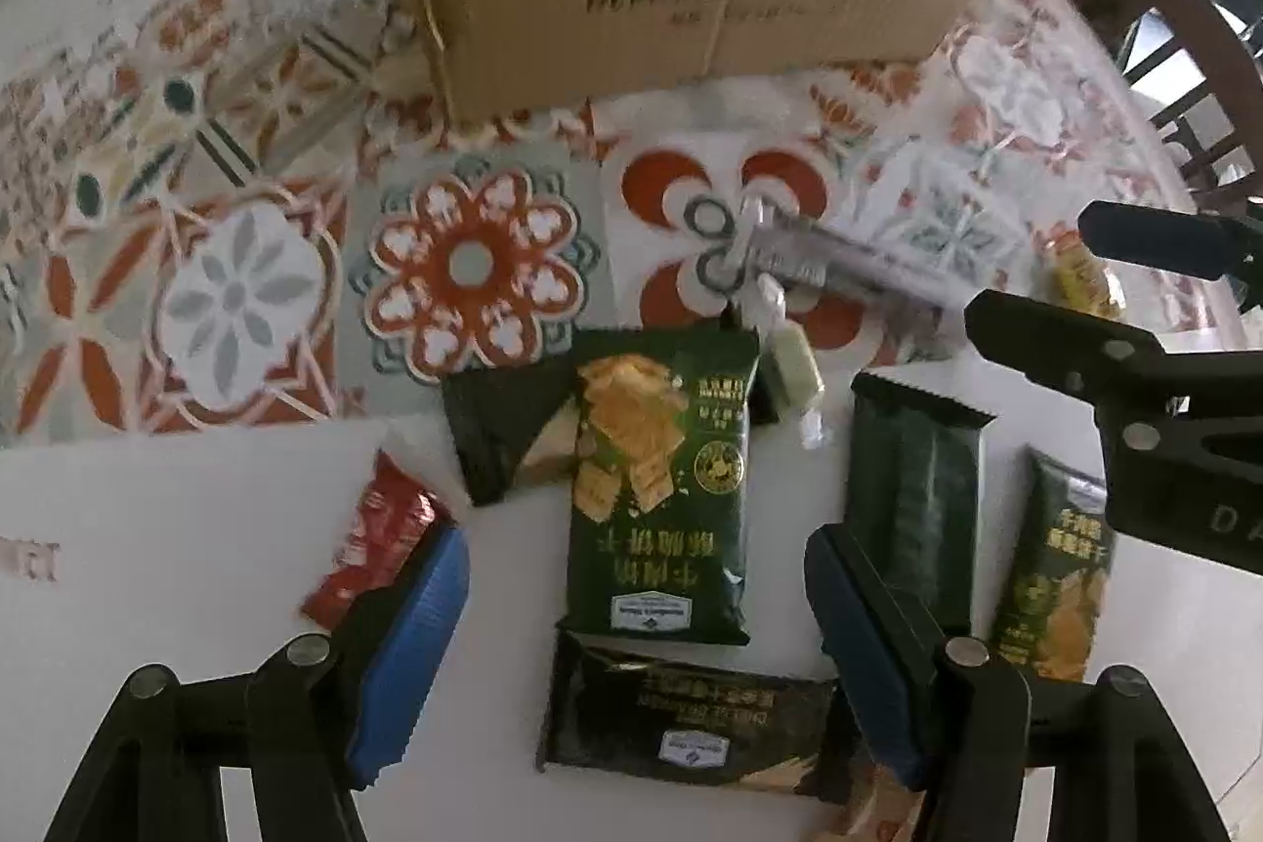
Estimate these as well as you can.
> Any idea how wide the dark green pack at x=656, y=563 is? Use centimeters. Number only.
4.4
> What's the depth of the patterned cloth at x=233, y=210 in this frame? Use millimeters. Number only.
188
